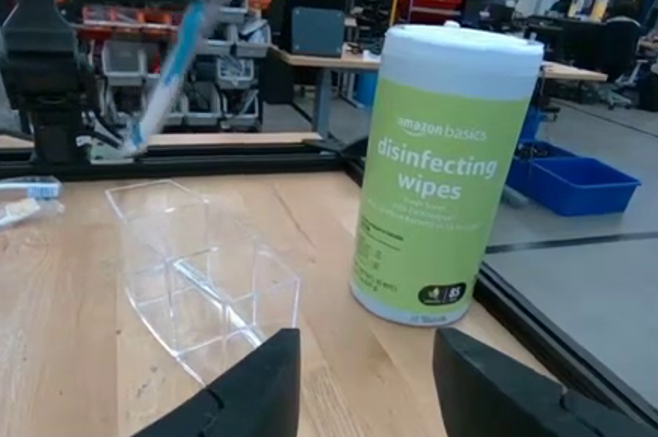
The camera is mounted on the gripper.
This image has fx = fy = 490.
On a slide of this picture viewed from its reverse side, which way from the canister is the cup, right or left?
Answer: Right
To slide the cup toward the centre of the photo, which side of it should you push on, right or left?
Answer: Left
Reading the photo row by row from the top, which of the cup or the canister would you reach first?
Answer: The canister
